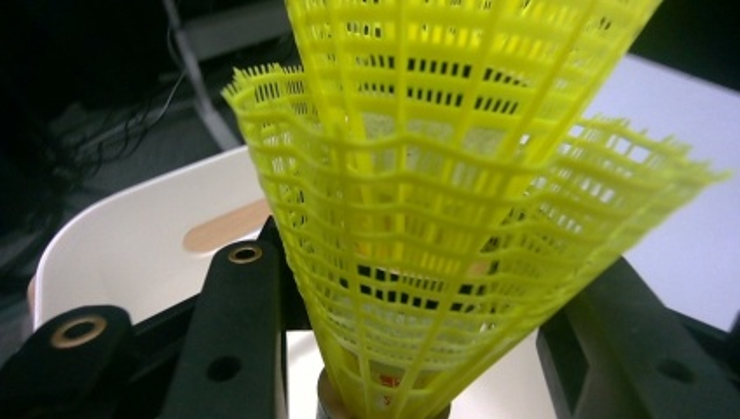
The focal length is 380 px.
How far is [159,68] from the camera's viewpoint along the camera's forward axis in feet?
4.58

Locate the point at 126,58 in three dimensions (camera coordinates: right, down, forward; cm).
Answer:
(-82.8, -51.5, 127.7)

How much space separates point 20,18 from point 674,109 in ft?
5.02

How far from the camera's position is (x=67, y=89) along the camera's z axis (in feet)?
3.93

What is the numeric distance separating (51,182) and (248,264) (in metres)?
1.40

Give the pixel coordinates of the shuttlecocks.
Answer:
[454,217]

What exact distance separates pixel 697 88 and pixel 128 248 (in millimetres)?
685

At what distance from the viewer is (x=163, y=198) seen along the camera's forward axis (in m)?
0.19

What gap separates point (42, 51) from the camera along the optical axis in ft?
3.68

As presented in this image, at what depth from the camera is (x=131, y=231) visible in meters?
0.19

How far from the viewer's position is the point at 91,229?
175mm

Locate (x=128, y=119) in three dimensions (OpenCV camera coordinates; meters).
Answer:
(-1.045, -0.390, 1.624)

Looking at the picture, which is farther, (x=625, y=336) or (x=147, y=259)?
(x=147, y=259)

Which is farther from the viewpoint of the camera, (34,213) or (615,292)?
(34,213)

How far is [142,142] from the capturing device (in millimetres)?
1531

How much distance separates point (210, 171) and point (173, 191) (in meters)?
0.02

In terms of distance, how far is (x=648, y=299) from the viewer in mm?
69

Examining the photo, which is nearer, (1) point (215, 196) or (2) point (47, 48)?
(1) point (215, 196)
